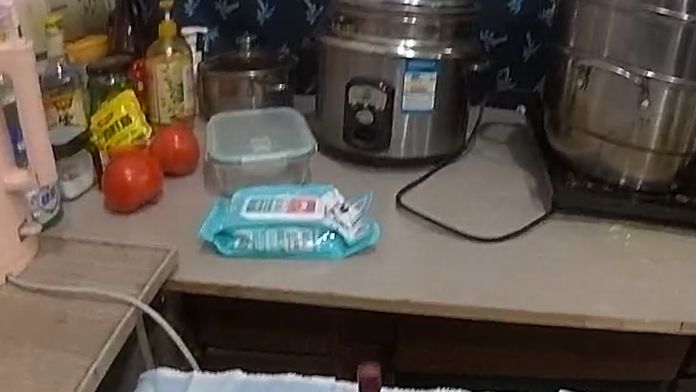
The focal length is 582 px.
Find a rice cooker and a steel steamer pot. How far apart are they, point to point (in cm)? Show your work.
Rice cooker: pixel (392, 96), depth: about 78.4 cm
Steel steamer pot: pixel (648, 77), depth: about 68.1 cm
Gap in the image plane: about 33.4 cm
Depth gap = 78.4 - 68.1 = 10.3 cm
Straight-line distance = sqrt(gap in the image plane^2 + depth gap^2) = sqrt(33.4^2 + 10.3^2) = 35.0 cm
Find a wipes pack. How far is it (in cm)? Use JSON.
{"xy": [290, 222], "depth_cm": 63.4}
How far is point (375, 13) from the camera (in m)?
0.747
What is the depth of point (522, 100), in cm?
112.3
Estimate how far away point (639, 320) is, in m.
0.612
